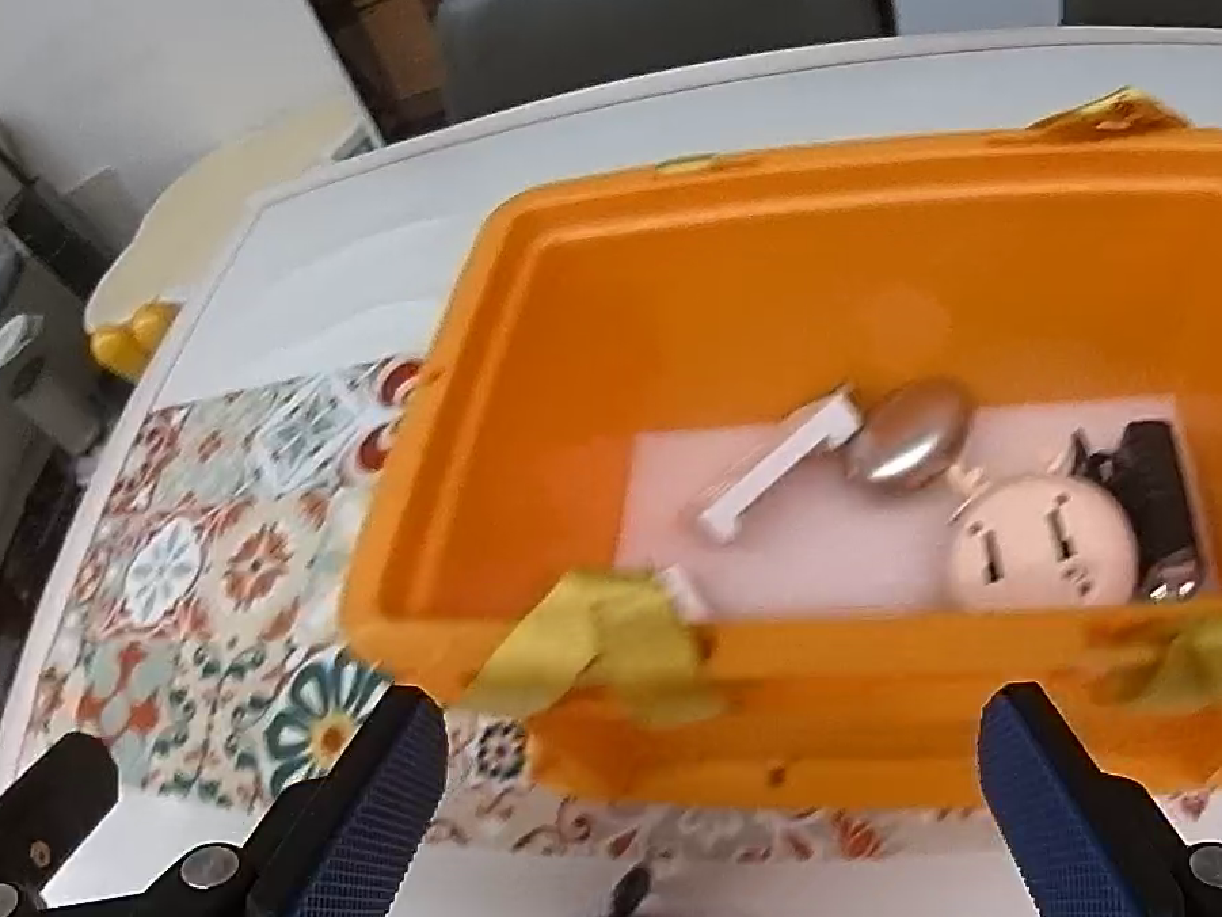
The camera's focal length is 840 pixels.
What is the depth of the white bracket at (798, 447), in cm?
32.9
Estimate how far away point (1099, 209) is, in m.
0.265
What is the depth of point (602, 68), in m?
0.654
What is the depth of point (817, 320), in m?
0.328
